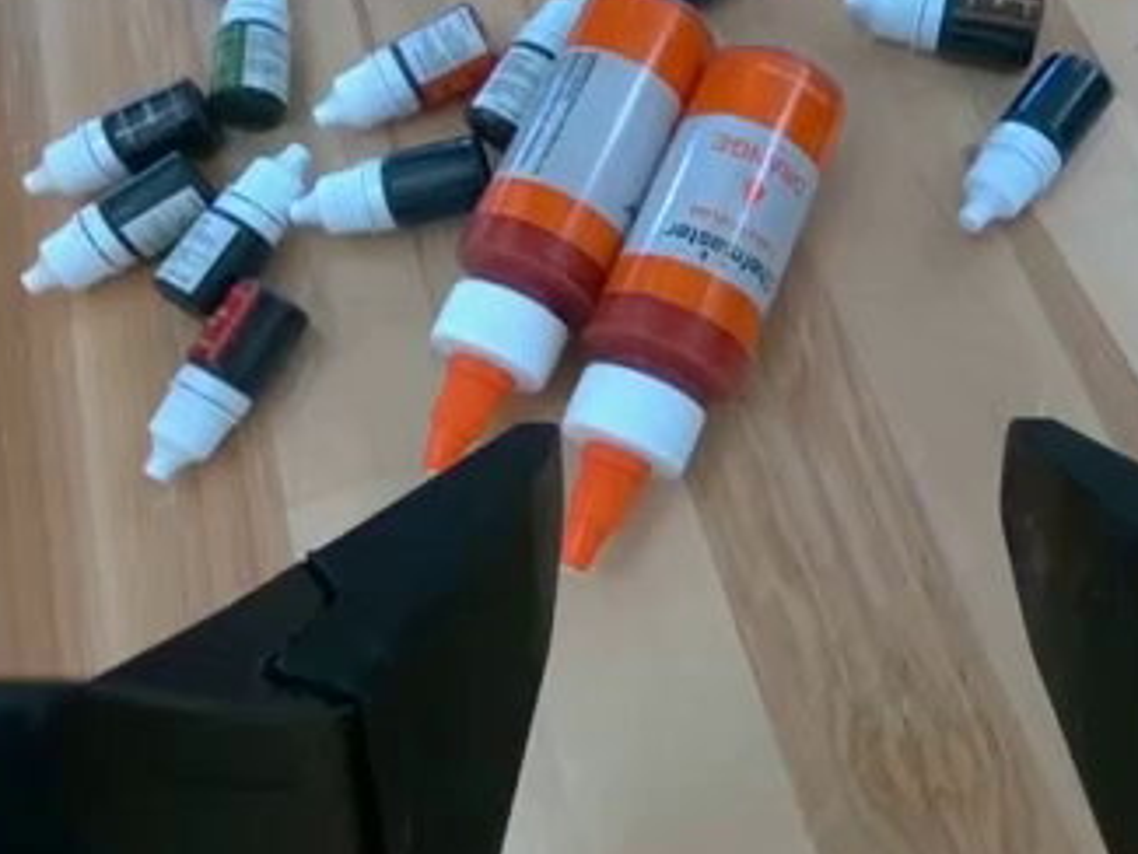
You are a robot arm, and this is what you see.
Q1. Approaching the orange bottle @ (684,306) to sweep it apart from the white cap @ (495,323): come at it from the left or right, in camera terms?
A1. Left.

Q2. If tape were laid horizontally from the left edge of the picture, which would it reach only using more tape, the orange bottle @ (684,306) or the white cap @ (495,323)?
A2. The orange bottle.

